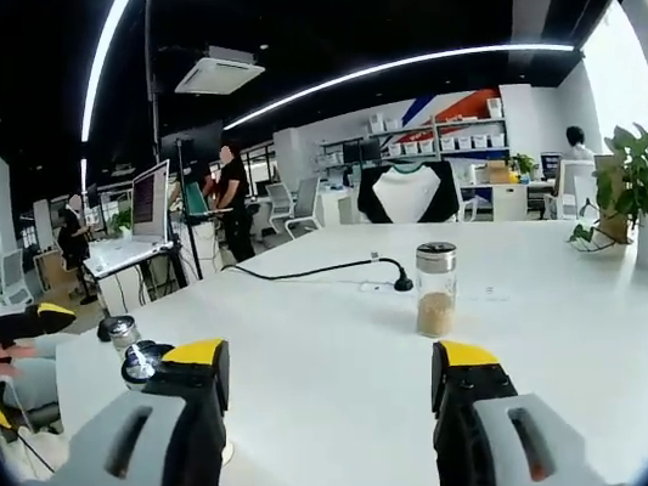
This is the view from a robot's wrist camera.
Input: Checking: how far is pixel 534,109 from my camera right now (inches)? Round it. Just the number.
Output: 116
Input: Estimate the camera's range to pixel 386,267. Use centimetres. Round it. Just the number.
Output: 59
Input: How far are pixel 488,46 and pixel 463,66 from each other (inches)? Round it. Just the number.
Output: 58
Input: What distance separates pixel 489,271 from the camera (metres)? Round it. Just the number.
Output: 0.45
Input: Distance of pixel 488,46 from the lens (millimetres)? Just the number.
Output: 2010
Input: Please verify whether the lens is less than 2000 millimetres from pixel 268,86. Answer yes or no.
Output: No
